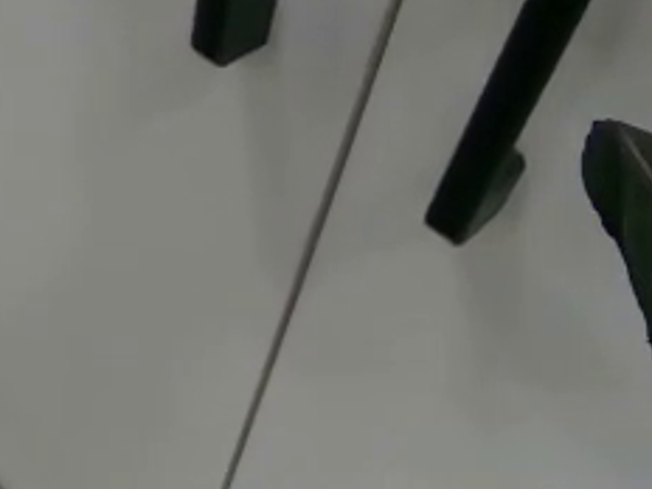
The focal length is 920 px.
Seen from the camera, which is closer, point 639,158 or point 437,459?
point 639,158

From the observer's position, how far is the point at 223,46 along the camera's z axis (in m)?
0.249

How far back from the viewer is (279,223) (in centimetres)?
30.7

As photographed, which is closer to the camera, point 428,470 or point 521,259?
point 521,259

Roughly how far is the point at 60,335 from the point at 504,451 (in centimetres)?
24.6

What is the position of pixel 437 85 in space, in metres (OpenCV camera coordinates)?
(0.028, -0.041, 0.240)

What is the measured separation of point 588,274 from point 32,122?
231mm

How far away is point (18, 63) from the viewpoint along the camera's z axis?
35.4 centimetres

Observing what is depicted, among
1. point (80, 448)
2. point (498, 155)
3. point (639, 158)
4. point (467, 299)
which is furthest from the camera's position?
point (80, 448)

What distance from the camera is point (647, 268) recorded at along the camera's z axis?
0.117 m

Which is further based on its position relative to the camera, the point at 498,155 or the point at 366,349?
the point at 366,349

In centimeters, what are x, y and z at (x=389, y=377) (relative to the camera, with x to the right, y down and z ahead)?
(1.9, 4.3, 31.5)

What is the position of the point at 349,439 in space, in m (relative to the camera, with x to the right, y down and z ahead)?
(0.007, 0.070, 0.347)

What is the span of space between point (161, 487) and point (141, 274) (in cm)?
14.4

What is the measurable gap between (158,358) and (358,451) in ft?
0.345

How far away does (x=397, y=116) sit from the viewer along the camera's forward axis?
253mm

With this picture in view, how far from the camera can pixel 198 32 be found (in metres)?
0.248

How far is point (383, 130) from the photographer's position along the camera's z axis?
260 mm

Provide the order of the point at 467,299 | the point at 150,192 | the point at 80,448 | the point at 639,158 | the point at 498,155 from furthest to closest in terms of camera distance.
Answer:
1. the point at 80,448
2. the point at 150,192
3. the point at 467,299
4. the point at 498,155
5. the point at 639,158

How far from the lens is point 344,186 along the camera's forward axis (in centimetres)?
28.0

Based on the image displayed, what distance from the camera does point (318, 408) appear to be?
0.348 metres

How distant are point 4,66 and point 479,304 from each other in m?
0.215
